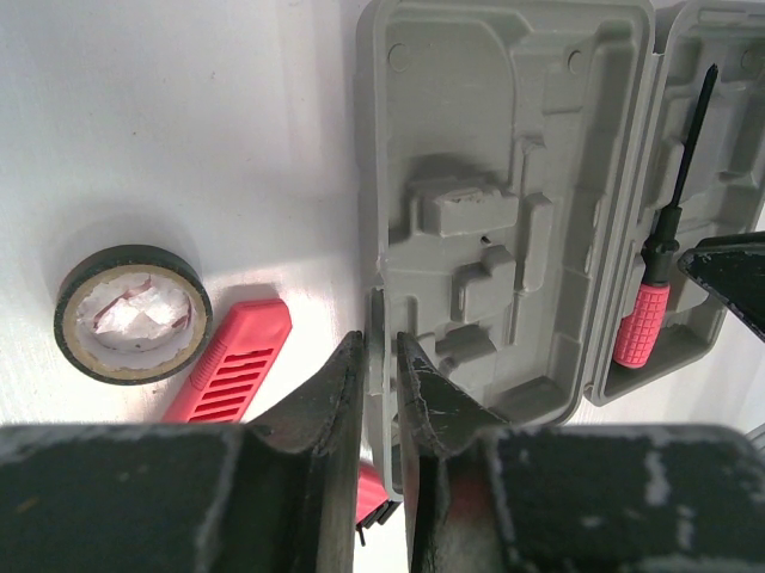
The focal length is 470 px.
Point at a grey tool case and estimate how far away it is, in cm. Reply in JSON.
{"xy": [521, 125], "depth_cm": 17.8}
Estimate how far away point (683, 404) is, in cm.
37.7
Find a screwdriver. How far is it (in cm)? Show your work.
Position in the image: (638, 328)
Opposite edges: (628, 367), (716, 66)
Apparent size = sqrt((716 - 628)^2 + (367 - 66)^2) = 314 px
Physical size: about 15.9 cm
Distance from the camera = focal length * physical size / apparent size = 470 * 15.9 / 314 = 23.8 cm
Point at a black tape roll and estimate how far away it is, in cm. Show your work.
Position in the image: (134, 310)
Opposite edges: (132, 245), (132, 384)
Apparent size = 384 - 245 = 139 px
Physical size: about 4.3 cm
Distance from the camera = focal length * physical size / apparent size = 470 * 4.3 / 139 = 14.5 cm
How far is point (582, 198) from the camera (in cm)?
20.5
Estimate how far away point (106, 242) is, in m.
0.135
